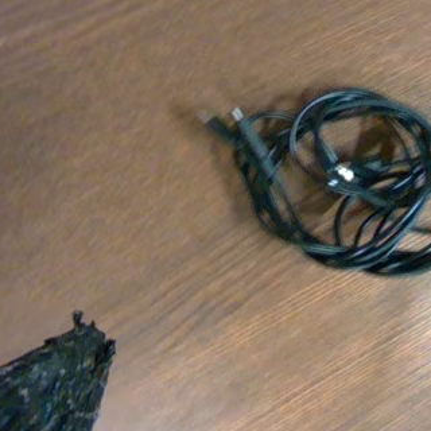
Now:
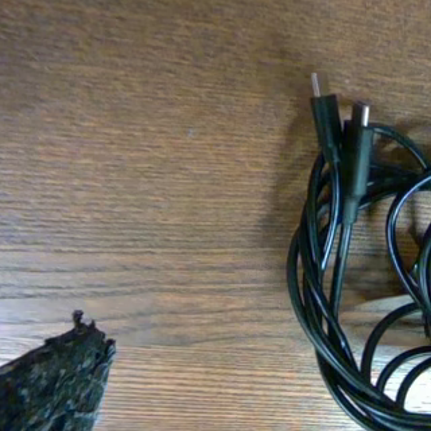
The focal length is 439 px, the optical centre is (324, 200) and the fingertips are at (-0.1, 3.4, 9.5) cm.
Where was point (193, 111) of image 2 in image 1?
[156, 177]
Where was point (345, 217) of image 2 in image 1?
[269, 175]
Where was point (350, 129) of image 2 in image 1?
[236, 129]
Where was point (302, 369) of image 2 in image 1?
[316, 278]
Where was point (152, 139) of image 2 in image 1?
[145, 206]
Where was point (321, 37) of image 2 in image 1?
[194, 94]
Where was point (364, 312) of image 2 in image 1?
[326, 221]
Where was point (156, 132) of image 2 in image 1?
[145, 201]
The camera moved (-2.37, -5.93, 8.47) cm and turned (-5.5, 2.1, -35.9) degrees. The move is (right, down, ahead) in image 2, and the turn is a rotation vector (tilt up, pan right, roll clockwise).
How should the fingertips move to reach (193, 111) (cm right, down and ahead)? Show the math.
Match in image 1: (156, 177)
Lens distortion: small
Without the rotation = (156, 177) rotated by (5.5, -2.1, 35.9) degrees = (195, 34)
Shift in y = 34 - 111 = -77 px
Pixels from centre = 34 - 200 = -166 px
Depth = (focal length · move down - pixels from centre · move ahead) / shift = (439 · (-5.93) - (-166) · 8.47) / (-77) = (-2603.27 - (-1406.02)) / (-77) = -1197.25 / (-77) = 15.5 cm
Right of the camera = (x - centre x) · depth / focal length = (193 - 324) · 15.5 / 439 = -4.6 cm
Down from the camera = (y - centre y) · depth / focal length = (111 - 200) · 15.5 / 439 = -3.1 cm
From the fingertips = (right, down, depth) - fingertips = (-4.6, -3.1, 15.5) - (-0.1, 3.4, 9.5) = (-4.5, -6.5, 6.0) cm
Is that point where the fingertips would close? no
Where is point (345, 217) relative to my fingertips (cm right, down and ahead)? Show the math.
Match in image 1: (269, 175)
Lens distortion: small
Without the rotation = (269, 175) rotated by (5.5, -2.1, 35.9) degrees = (291, 102)
Shift in y = 102 - 217 = -115 px
Pixels from centre = 102 - 200 = -98 px
Depth = (focal length · move down - pixels from centre · move ahead) / shift = (439 · (-5.93) - (-98) · 8.47) / (-115) = (-2603.27 - (-830.06)) / (-115) = -1773.21 / (-115) = 15.4 cm
Right of the camera = (x - centre x) · depth / focal length = (345 - 324) · 15.4 / 439 = 0.7 cm
Down from the camera = (y - centre y) · depth / focal length = (217 - 200) · 15.4 / 439 = 0.6 cm
From the fingertips = (right, down, depth) - fingertips = (0.7, 0.6, 15.4) - (-0.1, 3.4, 9.5) = (0.8, -2.8, 5.9) cm
Is that point where the fingertips would close? no
